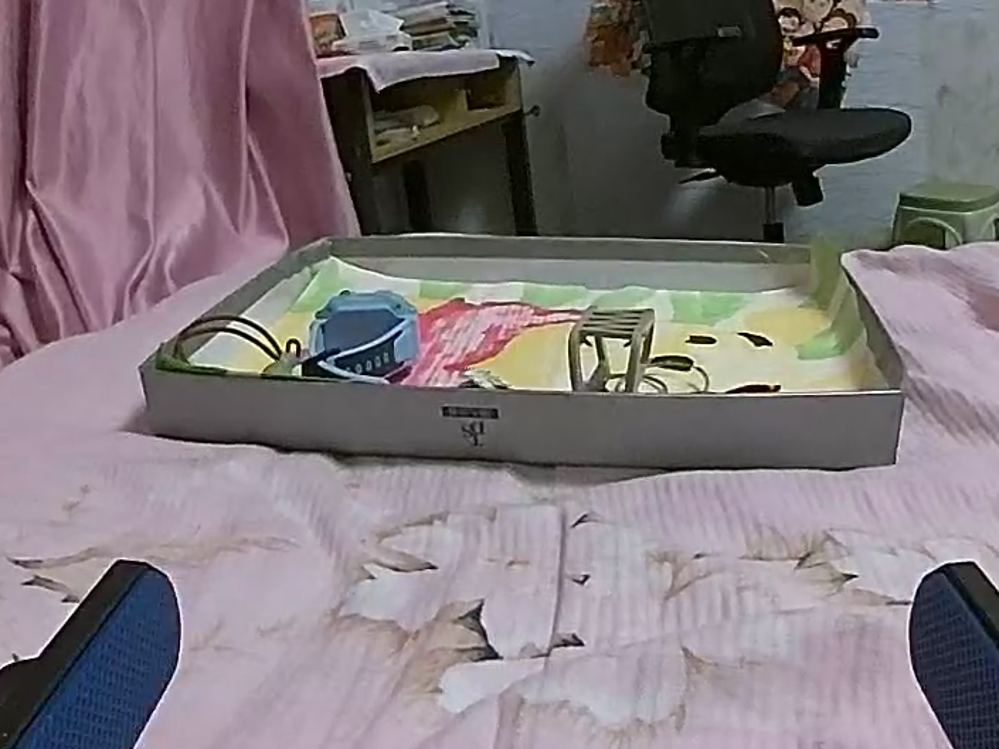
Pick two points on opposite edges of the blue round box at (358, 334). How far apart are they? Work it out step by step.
True size ~ 5.7 cm
Edges: (310, 331), (419, 339)
Size in the image = sqrt((419 - 310)**2 + (339 - 331)**2) = 109 px
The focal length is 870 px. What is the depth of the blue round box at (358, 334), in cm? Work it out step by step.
Distance from the camera = focal length * true size / size in the image = 870 * 5.7 / 109 = 45.5 cm
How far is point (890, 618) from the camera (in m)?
0.226
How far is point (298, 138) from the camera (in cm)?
114.8
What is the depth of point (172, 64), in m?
1.096
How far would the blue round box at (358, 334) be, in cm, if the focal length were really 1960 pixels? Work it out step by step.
Distance from the camera = focal length * true size / size in the image = 1960 * 5.7 / 109 = 102.5 cm
